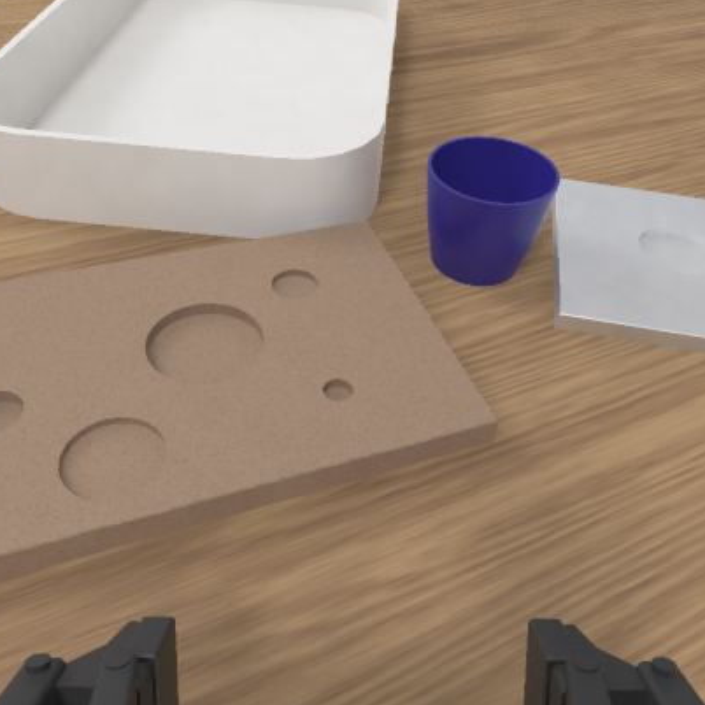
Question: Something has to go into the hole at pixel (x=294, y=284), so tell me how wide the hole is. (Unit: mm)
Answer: 19

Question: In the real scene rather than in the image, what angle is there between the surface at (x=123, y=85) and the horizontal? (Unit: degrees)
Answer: 0

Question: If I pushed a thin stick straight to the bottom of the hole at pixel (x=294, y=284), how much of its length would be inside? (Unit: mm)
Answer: 3

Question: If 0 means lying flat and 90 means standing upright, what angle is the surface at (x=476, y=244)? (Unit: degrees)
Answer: 81

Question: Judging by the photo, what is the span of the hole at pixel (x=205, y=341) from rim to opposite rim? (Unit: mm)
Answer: 43

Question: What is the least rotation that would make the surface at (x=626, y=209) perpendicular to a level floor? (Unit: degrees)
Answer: 90

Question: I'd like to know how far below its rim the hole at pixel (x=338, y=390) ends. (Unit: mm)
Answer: 4

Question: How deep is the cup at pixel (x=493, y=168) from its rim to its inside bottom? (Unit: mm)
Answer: 44

